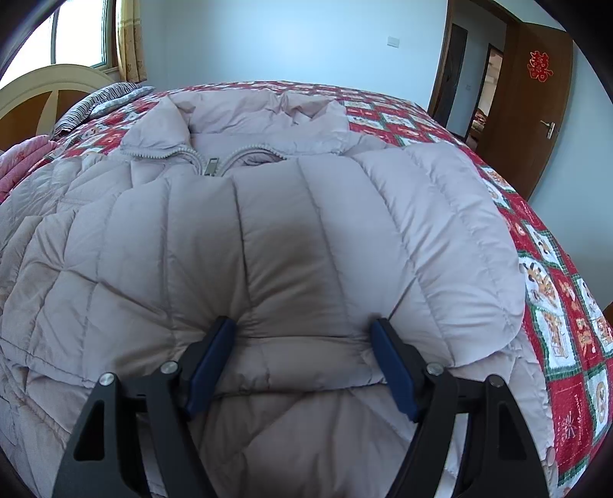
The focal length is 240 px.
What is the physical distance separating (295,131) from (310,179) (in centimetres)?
10.7

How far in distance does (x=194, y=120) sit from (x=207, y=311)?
27.6 cm

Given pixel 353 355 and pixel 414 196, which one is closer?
pixel 353 355

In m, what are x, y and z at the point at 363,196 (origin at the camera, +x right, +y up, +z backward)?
(0.039, 0.040, -0.136)

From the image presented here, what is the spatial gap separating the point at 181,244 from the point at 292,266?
5.8cm

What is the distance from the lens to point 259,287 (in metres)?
0.107

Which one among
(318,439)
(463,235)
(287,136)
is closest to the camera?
(318,439)

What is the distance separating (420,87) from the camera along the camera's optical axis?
141.7 cm

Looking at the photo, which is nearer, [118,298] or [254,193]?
[118,298]

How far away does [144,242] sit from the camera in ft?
0.358

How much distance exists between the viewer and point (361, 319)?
10.4cm

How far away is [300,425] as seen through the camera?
0.247ft

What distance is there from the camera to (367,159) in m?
0.161

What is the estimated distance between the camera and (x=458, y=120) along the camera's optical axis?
2.656 meters

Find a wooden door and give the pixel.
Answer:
(536, 114)

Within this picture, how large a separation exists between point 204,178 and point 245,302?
0.325 feet

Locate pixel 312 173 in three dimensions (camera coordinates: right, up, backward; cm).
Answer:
(0.9, 5.9, -15.0)

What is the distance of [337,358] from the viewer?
93mm

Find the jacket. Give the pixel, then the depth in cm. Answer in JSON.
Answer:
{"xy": [299, 229], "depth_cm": 12.1}
